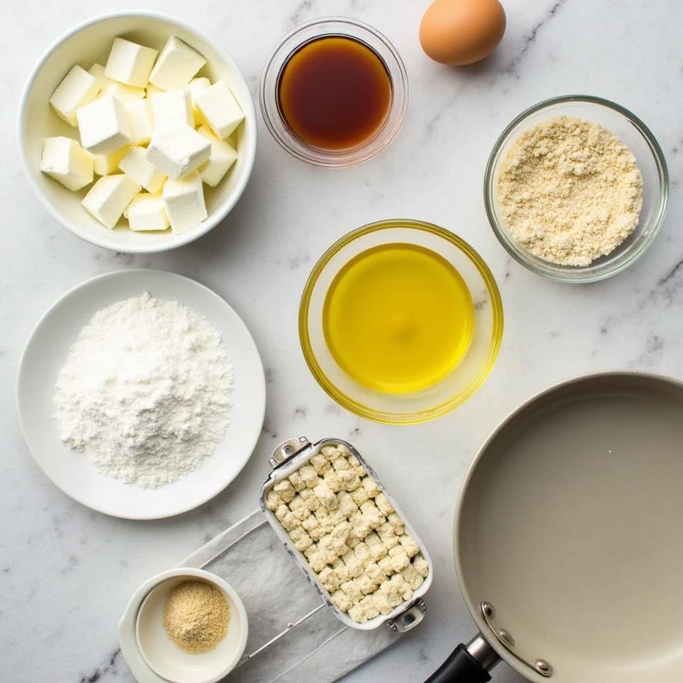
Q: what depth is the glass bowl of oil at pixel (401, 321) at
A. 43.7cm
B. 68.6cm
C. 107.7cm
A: B.
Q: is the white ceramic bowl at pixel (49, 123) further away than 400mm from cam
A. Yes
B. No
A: A.
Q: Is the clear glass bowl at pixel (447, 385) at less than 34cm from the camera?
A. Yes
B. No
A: B.
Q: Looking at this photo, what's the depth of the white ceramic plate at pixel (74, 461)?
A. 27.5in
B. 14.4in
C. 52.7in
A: A.
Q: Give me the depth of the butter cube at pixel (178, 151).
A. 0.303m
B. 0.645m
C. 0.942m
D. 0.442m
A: B.
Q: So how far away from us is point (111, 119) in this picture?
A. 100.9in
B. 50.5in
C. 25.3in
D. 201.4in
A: C.
